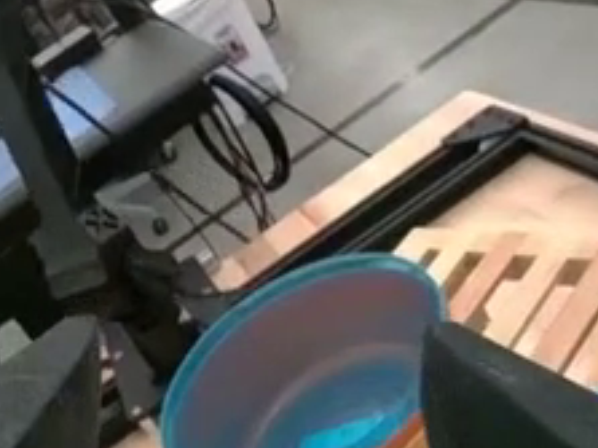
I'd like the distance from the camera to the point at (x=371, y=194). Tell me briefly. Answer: The camera is 0.857 m from the point at (x=371, y=194).
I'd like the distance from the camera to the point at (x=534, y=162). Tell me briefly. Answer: The camera is 0.792 m from the point at (x=534, y=162).
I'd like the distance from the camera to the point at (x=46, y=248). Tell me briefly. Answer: The camera is 0.723 m from the point at (x=46, y=248).
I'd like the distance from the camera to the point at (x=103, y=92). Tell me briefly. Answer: The camera is 1.203 m from the point at (x=103, y=92).
